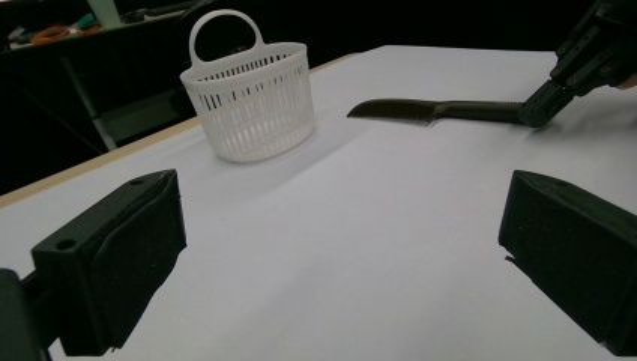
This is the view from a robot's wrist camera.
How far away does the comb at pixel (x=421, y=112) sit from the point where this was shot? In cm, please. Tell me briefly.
38.3 centimeters or so.
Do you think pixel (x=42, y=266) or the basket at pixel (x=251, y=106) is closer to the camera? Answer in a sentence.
Pixel (x=42, y=266) is closer.
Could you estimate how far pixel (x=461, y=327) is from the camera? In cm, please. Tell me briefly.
17.1 centimeters.
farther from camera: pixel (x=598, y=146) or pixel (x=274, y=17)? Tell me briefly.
Probably pixel (x=274, y=17).
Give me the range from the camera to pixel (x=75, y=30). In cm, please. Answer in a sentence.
I'd say 108.3 centimeters.
